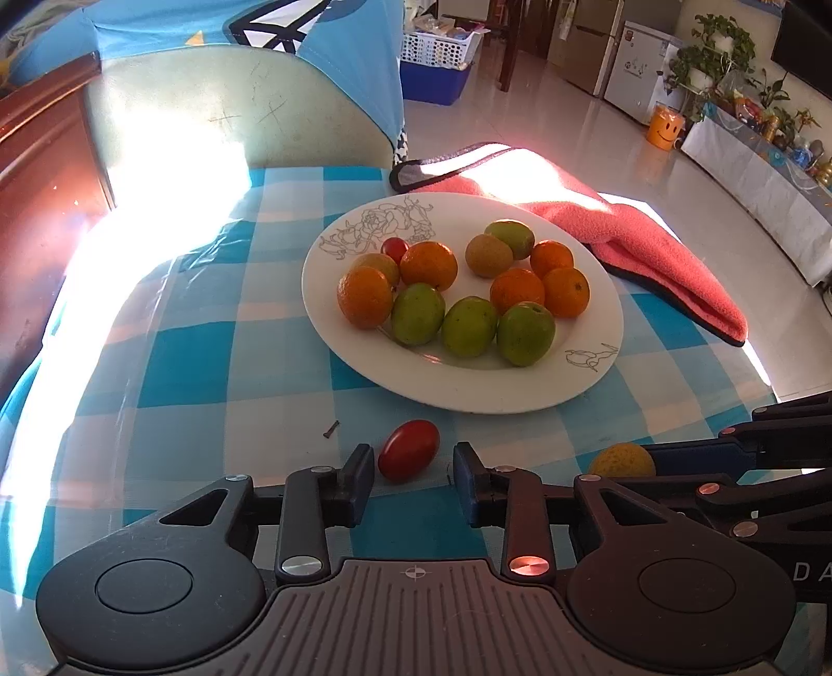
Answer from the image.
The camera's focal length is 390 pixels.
Q1. How wide is the red tomato seen at (411, 446) from the gripper's point of view, in cm? Roughly is fine. Number only.
A1. 2

Q2. From where this photo was taken, how far away is the red-orange cloth, in cm? Roughly is fine. Number only.
A2. 26

Q3. The red tomato seen at (411, 446) — how long is it, in cm? Roughly is fine. Number only.
A3. 3

